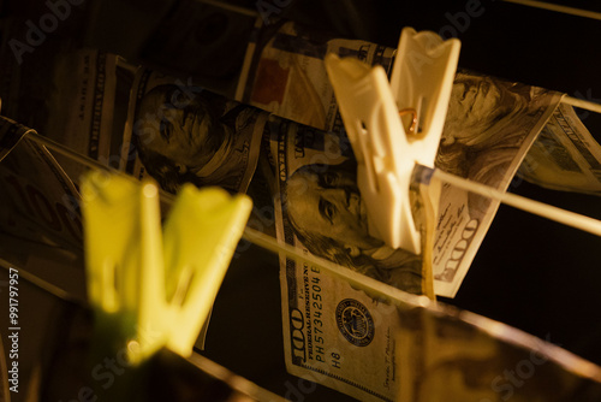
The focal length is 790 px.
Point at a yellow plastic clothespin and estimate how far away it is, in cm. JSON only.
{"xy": [388, 126], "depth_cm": 21.8}
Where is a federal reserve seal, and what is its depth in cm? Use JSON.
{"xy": [355, 323], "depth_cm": 29.7}
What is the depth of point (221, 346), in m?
0.355
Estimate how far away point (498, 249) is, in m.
0.344
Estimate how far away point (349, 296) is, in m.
0.295
